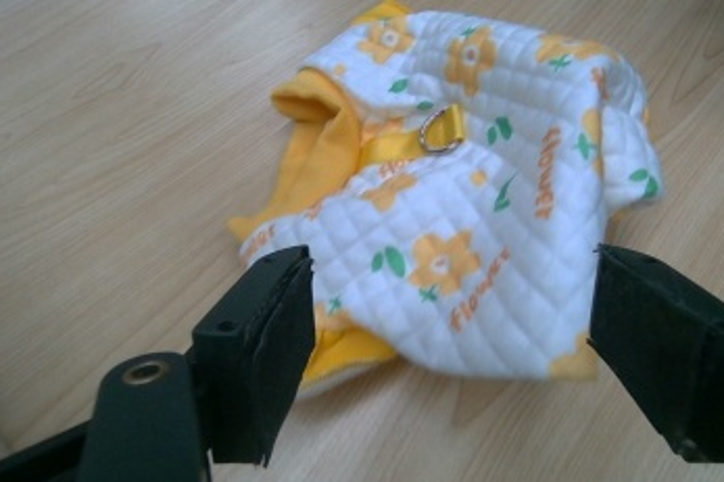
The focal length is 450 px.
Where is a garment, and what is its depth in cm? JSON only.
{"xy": [451, 236], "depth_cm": 17.4}
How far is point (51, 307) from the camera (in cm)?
20.1
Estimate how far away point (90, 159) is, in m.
0.240
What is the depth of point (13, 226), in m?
0.221
